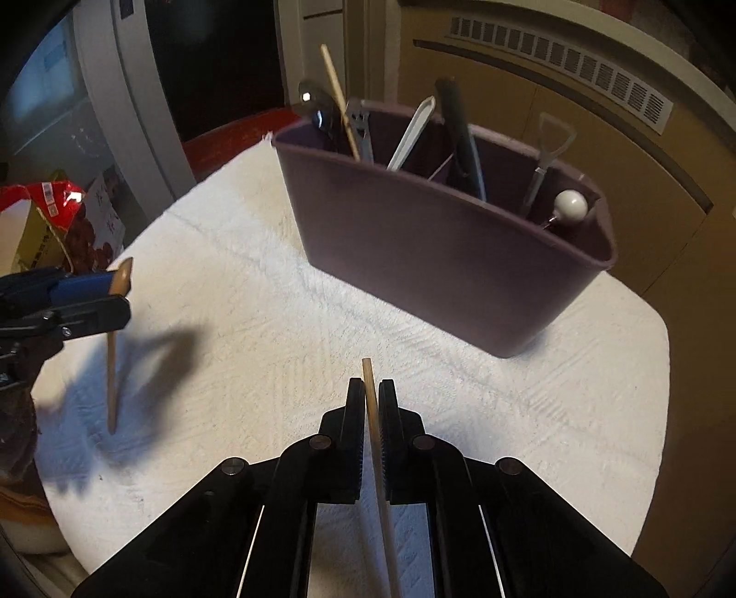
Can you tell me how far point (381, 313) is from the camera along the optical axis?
187 millimetres

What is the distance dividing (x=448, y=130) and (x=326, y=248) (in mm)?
106

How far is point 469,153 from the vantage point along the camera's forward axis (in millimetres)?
130

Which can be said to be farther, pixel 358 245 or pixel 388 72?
pixel 388 72

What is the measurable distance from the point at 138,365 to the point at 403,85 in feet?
3.342

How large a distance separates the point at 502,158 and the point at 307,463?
7.02 inches

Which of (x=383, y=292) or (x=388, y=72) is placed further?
(x=388, y=72)

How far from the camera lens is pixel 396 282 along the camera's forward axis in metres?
0.168

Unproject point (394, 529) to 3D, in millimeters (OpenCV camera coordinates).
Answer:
(14, 116, 118)

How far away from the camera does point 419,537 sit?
0.115 meters

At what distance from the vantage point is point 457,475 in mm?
61

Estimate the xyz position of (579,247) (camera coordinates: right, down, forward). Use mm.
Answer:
(110, -34, 116)

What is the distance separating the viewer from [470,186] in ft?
0.468

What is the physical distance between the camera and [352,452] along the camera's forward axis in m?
0.074

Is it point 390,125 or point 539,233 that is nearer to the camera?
point 539,233

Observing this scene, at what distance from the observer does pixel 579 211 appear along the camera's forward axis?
11.6 cm

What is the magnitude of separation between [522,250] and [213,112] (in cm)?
239.9

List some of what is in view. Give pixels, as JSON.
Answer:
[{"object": "chopstick", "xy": [374, 442]}]
